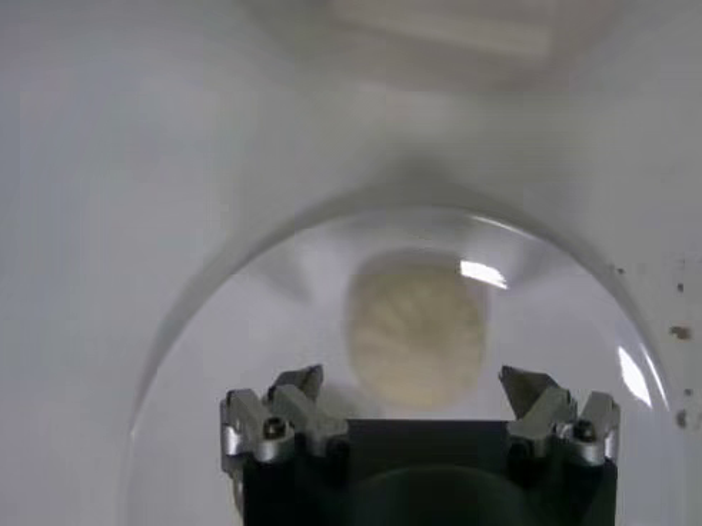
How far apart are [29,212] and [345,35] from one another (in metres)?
0.217

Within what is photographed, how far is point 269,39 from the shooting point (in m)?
0.296

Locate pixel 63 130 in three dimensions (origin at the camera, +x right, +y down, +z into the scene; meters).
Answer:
(-0.170, -0.078, 0.292)

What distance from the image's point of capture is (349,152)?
11.52 inches

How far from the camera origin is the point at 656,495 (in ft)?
0.906

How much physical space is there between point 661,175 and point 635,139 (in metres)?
0.030

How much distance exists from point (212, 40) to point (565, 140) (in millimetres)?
232

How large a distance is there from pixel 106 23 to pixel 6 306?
0.583ft

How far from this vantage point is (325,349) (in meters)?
0.280

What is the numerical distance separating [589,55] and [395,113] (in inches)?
5.42

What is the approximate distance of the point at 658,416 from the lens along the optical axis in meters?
0.274

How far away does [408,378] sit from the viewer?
0.922 feet

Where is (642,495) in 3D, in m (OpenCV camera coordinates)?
(0.184, 0.147, 0.277)

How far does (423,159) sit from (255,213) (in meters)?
0.109

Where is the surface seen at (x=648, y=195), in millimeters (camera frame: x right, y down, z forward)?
(198, -45, 295)

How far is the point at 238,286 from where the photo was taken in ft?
0.876

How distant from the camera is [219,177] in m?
0.291

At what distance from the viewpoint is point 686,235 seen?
29.4 centimetres
